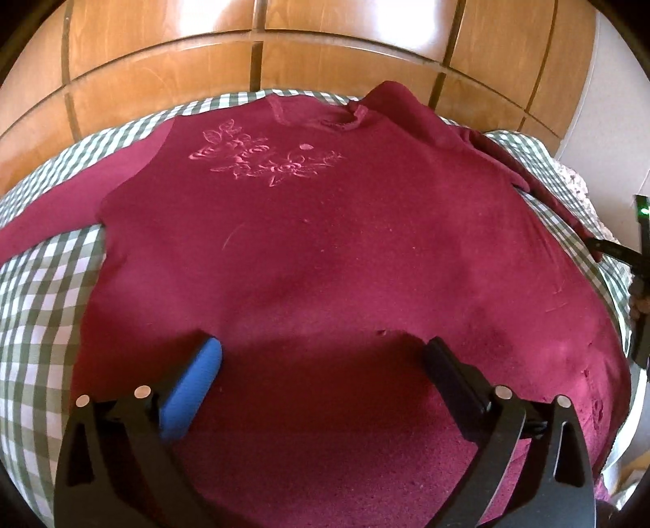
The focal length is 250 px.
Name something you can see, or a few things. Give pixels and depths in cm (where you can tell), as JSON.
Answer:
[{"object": "burgundy sweater", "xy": [325, 243], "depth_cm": 12.9}, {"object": "checked bedcover", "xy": [40, 292]}]

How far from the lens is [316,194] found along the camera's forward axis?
156 millimetres

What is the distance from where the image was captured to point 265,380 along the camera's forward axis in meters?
0.089

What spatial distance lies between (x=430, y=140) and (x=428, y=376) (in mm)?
255

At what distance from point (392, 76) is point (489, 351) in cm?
52.3

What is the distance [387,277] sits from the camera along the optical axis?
12.2 cm

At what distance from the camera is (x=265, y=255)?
121 millimetres

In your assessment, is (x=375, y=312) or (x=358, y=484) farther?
(x=375, y=312)

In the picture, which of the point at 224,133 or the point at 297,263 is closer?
the point at 297,263

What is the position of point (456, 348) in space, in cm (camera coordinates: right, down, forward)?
(6.1, 3.7, 10.4)

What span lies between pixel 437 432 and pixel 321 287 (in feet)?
0.267

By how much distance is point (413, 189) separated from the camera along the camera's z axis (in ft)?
0.569

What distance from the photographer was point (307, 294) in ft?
0.357

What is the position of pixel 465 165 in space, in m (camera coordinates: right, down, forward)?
(0.145, -0.110, 0.217)

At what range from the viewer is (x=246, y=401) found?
8.3 centimetres

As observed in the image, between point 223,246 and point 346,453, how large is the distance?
109mm

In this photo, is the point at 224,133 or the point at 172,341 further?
the point at 224,133

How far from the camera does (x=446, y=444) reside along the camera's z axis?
0.246 feet
